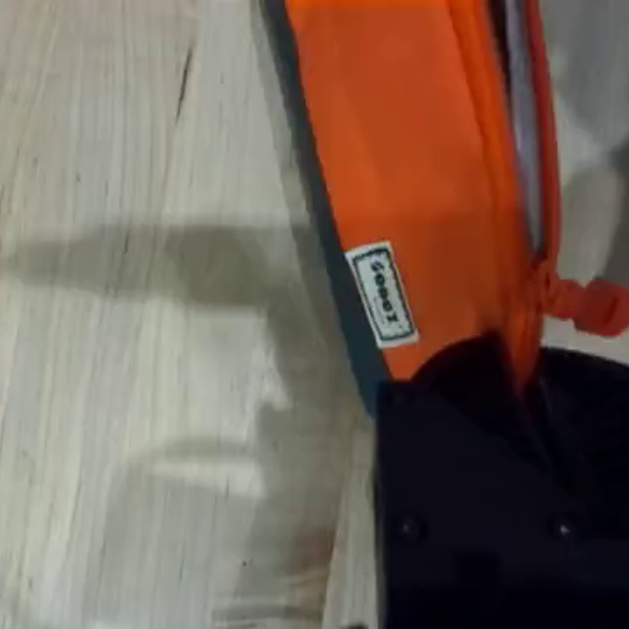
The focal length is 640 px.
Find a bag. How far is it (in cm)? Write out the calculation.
Pixel: (420, 193)
Edges: (333, 215), (556, 145)
Apparent span = sqrt((556 - 333)**2 + (215 - 145)**2) = 234 px
Physical span ~ 7.3 cm
Distance from the camera = focal length * physical span / apparent span = 640 * 7.3 / 234 = 20.0 cm
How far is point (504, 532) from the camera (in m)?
0.126
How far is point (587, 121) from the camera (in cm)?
29.2
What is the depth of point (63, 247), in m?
0.255
